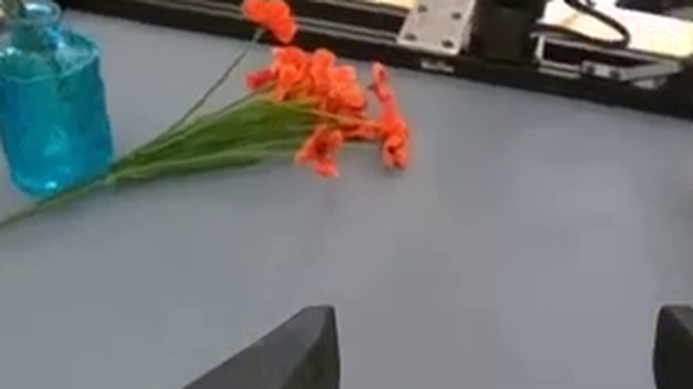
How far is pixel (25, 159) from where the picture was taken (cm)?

About 49.1cm.

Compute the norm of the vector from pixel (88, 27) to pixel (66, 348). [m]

About 0.342m.

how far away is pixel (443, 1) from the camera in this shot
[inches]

About 27.1in.

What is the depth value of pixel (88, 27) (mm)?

About 669mm.

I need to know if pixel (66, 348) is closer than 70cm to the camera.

Yes.

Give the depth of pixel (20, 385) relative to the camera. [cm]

About 39.2cm.

